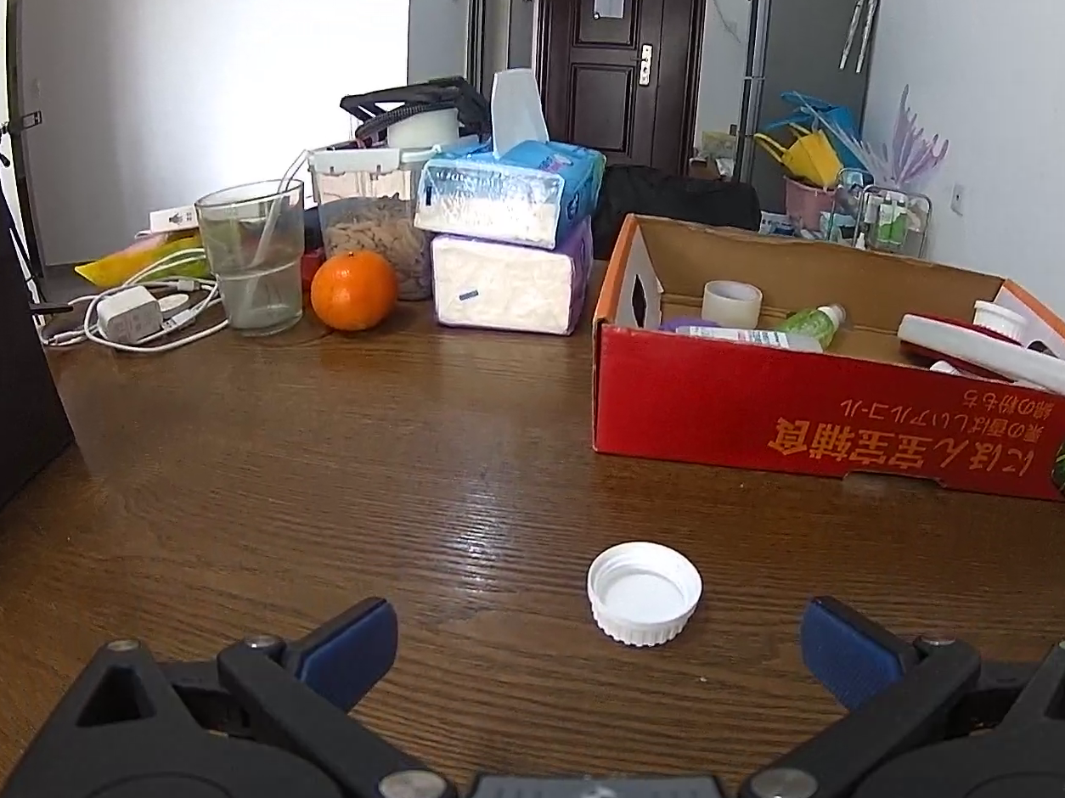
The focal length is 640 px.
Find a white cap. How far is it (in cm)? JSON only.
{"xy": [645, 592], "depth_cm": 22.7}
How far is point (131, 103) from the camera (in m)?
2.279
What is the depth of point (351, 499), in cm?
28.0
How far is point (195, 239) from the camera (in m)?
0.485
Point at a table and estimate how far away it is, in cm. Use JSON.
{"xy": [348, 457], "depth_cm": 30.6}
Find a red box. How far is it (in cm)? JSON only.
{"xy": [849, 414], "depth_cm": 28.9}
